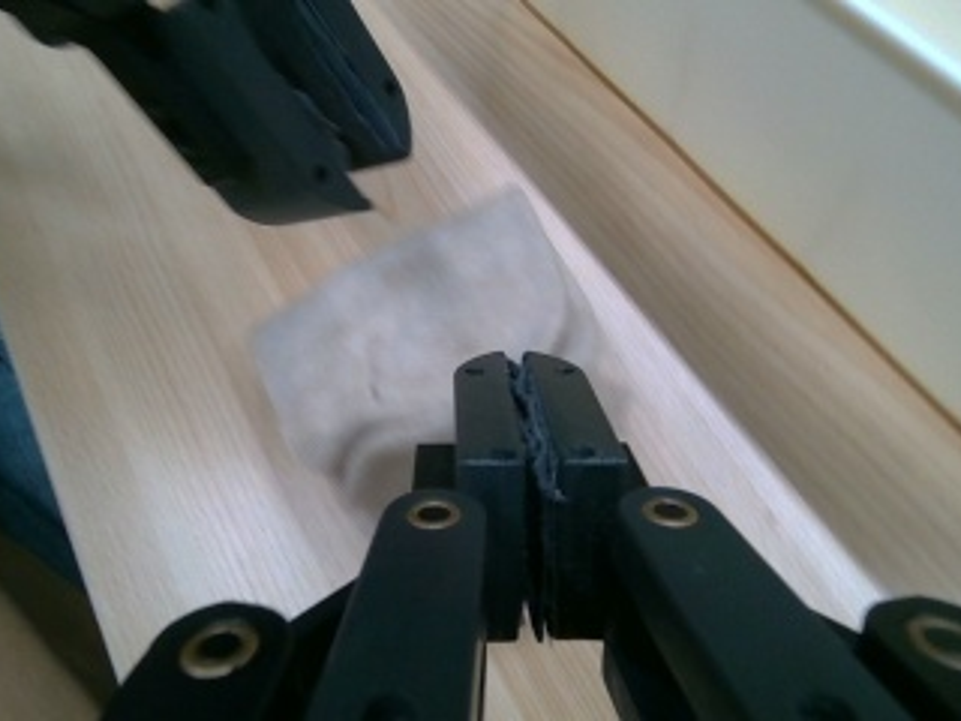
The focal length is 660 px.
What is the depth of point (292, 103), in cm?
9.6
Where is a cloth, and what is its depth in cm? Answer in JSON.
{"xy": [409, 322], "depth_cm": 19.3}
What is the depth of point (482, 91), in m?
0.23
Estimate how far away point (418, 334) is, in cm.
19.1
